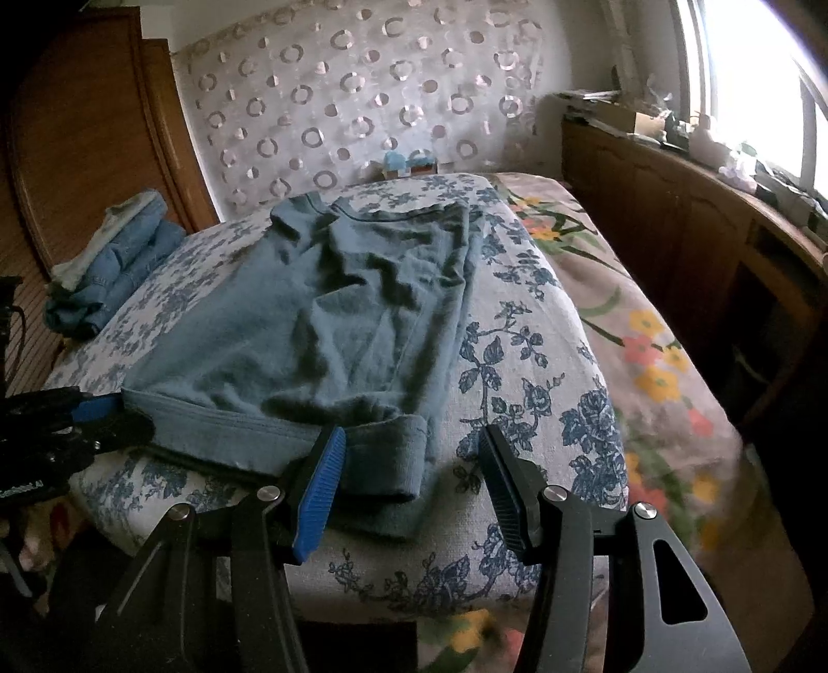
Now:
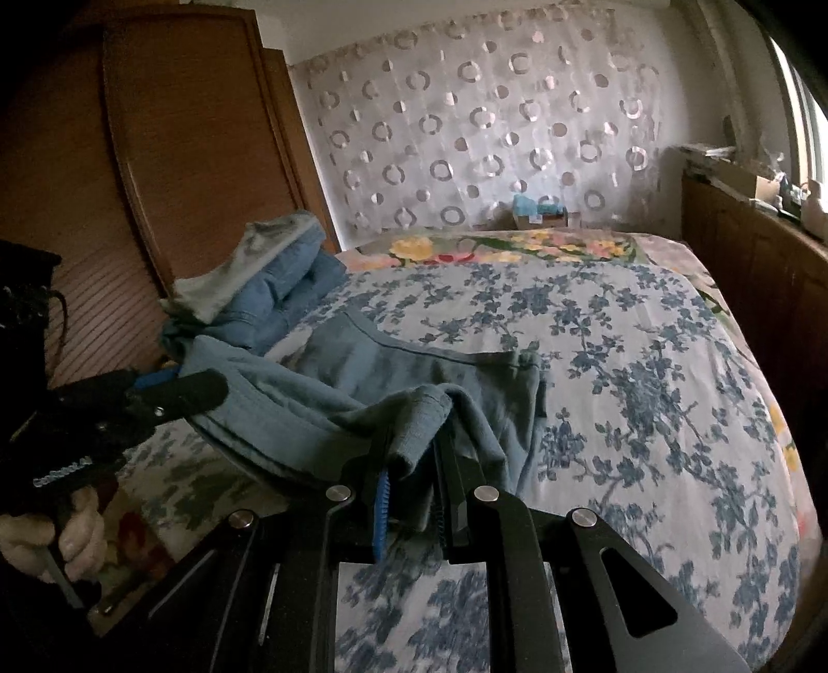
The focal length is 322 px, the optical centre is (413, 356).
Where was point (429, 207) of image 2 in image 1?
[303, 174]
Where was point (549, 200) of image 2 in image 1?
[420, 153]
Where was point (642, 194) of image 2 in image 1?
[517, 139]
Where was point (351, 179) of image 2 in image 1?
[227, 158]
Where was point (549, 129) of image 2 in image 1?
[420, 87]
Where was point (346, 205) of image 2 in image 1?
[224, 184]
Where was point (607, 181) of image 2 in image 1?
[479, 130]
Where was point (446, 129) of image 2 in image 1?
[317, 97]
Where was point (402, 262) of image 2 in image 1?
hidden
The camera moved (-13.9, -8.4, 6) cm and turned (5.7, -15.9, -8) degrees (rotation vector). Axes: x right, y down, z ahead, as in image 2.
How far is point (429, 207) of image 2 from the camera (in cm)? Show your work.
Same point in image 1: (303, 174)
Lens distortion: too large to triangulate
Depth by eye ≈ 193.5 cm
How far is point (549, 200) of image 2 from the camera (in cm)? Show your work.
Same point in image 1: (420, 153)
Lens distortion: too large to triangulate
Depth by eye ≈ 169.1 cm
